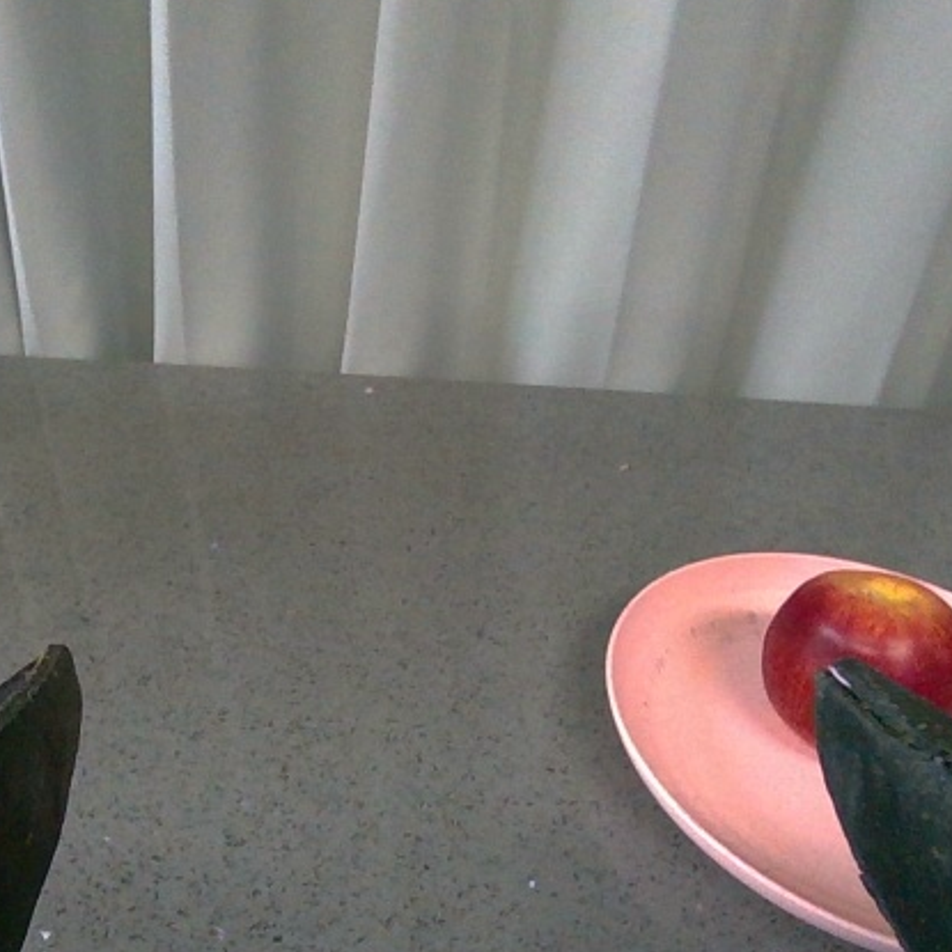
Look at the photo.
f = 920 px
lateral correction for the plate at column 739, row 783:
Right
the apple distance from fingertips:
33.6 cm
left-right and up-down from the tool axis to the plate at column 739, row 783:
Right: 15.4 cm / down: 22.8 cm
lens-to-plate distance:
38.3 cm
